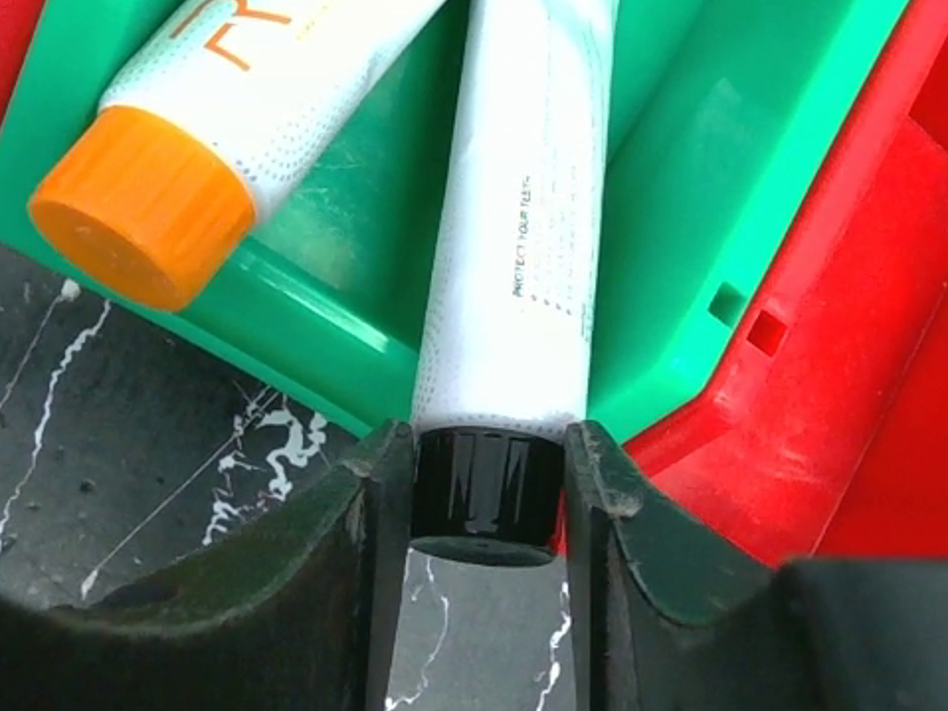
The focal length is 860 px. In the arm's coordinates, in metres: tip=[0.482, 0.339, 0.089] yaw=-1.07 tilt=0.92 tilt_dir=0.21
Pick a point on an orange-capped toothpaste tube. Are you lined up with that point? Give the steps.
Orange-capped toothpaste tube: pixel (228, 103)
Going straight down, the gripper lands at: (484, 441)
Gap right in the image: about -0.041 m
Gap up in the image: about 0.053 m
Image right, in the arm's axes = (cos(yaw), sin(yaw)) = (cos(-1.07), sin(-1.07)) = (0.480, -0.877)
Image up, in the arm's axes = (-sin(yaw), cos(yaw)) = (0.877, 0.480)
Move = gap right * image right + gap up * image up = -0.041 * (0.480, -0.877) + 0.053 * (0.877, 0.480) = (0.027, 0.061) m
Target = tip + move = (0.482, 0.339) + (0.027, 0.061) = (0.509, 0.400) m
Distance to move = sqrt(0.027^2 + 0.061^2) = 0.067 m
Lined up (within 0.02 m)? 0.067 >= 0.02, so no
